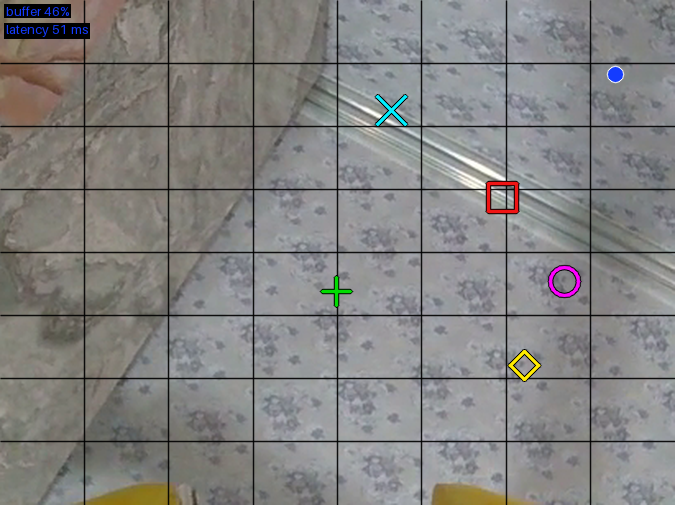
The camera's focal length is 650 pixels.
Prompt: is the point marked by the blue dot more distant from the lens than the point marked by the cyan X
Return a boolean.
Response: false

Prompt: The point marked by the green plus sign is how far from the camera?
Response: 71.9 centimetres

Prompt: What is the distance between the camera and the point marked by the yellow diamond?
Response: 70.8 centimetres

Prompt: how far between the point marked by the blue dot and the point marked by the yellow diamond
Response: 30.4 centimetres

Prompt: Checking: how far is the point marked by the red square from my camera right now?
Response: 77.0 centimetres

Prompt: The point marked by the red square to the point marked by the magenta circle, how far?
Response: 11.8 centimetres

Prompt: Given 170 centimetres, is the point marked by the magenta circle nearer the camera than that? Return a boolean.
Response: true

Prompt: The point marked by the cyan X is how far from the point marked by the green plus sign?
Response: 23.0 centimetres

